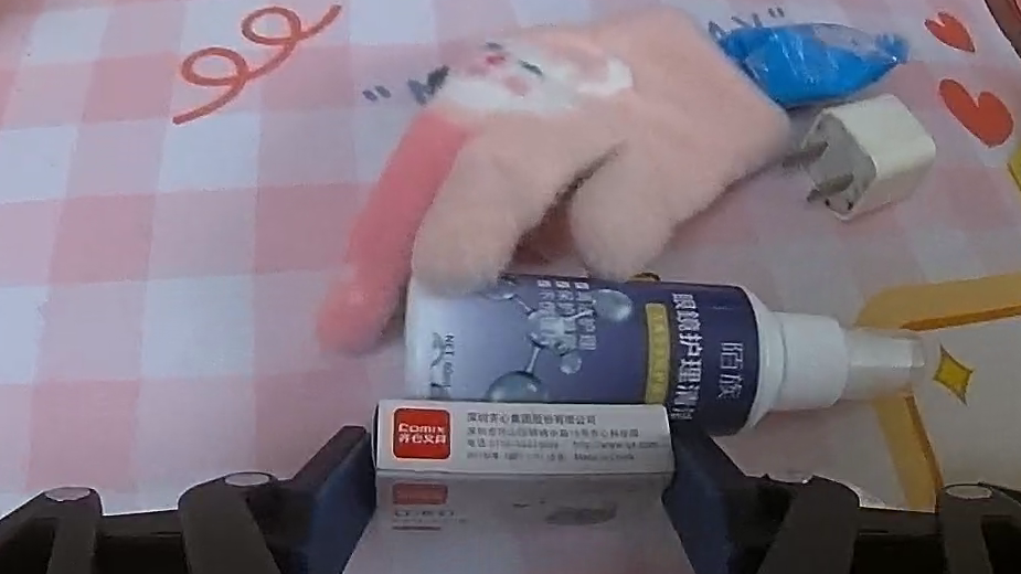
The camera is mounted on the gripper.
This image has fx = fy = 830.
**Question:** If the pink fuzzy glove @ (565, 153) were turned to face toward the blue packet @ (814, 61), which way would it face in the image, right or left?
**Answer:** right

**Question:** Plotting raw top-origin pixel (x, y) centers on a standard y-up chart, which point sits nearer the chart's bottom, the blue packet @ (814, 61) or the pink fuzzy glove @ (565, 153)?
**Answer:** the blue packet

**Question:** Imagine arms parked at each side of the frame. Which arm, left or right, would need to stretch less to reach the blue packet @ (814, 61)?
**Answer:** right

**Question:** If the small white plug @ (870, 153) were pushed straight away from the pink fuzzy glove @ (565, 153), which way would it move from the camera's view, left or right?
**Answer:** right

